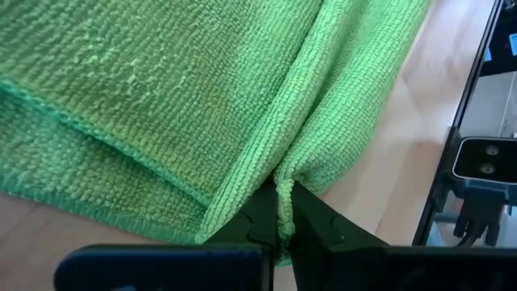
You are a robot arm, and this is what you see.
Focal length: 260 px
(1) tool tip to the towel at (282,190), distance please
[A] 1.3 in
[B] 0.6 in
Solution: B
